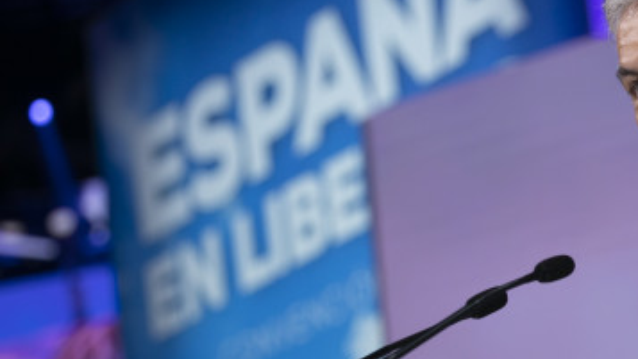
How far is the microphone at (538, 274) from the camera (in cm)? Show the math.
Opposite edges: (466, 302), (574, 260)
Real span across the line of sight ≈ 8.9 cm
Span in the image = sqrt((574 - 466)^2 + (302 - 260)^2) = 116 px
Focal length ≈ 4320 px
Depth = focal length * real span / span in the image = 4320 * 8.9 / 116 = 331.4 cm
